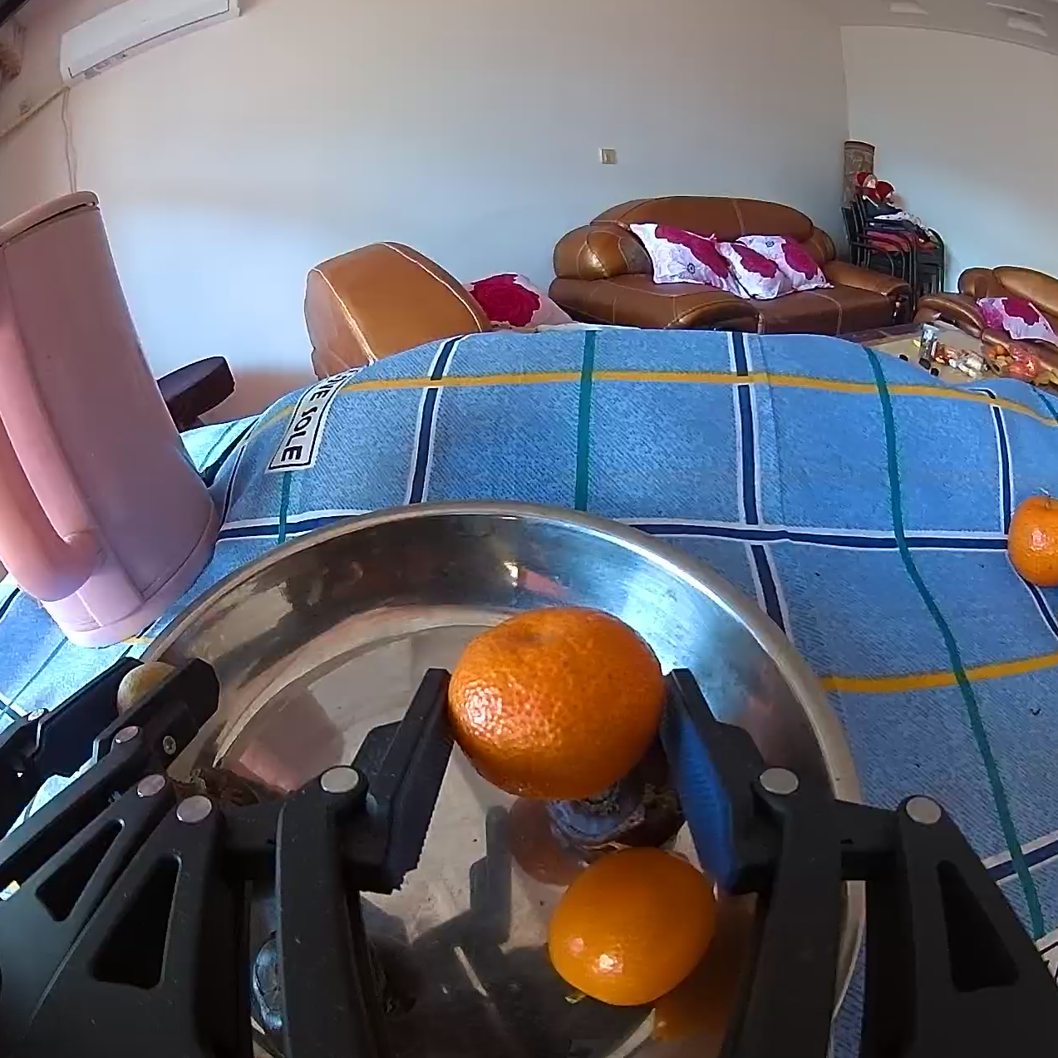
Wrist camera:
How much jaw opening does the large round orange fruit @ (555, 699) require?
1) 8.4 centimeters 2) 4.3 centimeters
2)
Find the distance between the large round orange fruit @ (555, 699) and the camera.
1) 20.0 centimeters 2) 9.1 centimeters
2)
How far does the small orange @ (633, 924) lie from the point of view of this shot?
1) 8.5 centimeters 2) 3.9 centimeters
1)
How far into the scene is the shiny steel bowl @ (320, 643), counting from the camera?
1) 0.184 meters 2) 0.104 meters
1)
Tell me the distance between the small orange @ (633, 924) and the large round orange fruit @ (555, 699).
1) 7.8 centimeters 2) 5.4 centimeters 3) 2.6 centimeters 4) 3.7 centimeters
2)
